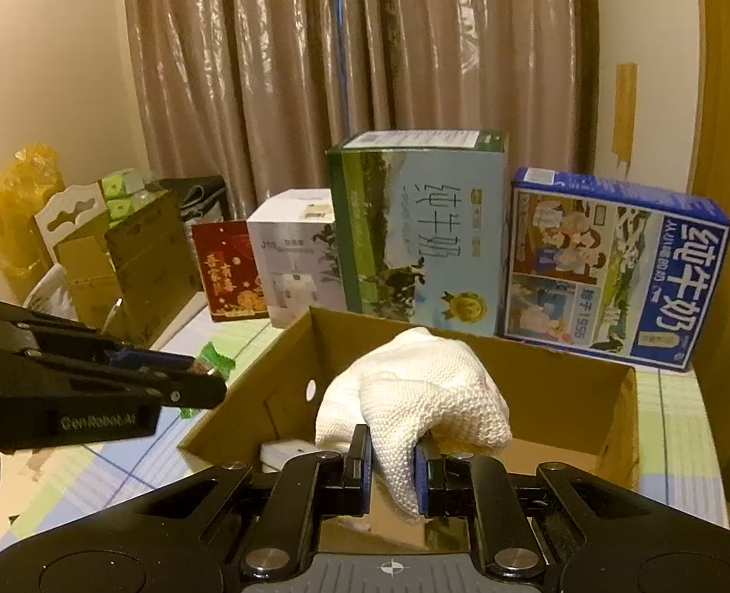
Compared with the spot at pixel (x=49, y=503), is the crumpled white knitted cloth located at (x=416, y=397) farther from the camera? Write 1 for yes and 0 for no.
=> 0
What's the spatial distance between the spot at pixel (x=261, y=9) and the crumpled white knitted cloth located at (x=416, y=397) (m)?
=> About 1.580 metres.
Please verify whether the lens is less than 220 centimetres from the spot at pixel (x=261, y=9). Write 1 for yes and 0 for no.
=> 1
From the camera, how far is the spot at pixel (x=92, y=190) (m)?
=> 1.330 metres.
